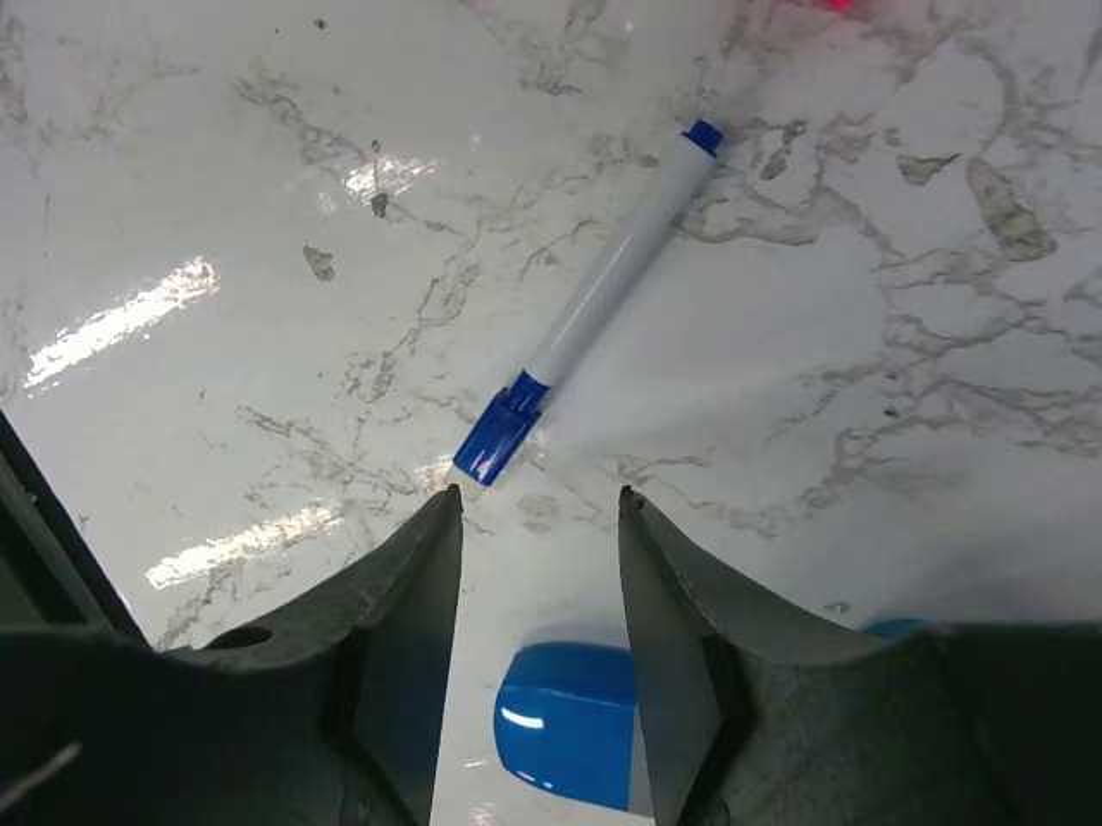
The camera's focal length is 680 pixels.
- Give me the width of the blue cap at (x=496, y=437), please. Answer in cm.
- 1.3 centimetres
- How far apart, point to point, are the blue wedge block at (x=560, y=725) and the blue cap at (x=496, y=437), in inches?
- 3.3 inches
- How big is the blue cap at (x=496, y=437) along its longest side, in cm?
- 3.3 centimetres
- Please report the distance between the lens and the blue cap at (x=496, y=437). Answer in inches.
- 7.2 inches
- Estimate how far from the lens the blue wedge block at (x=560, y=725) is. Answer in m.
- 0.191 metres
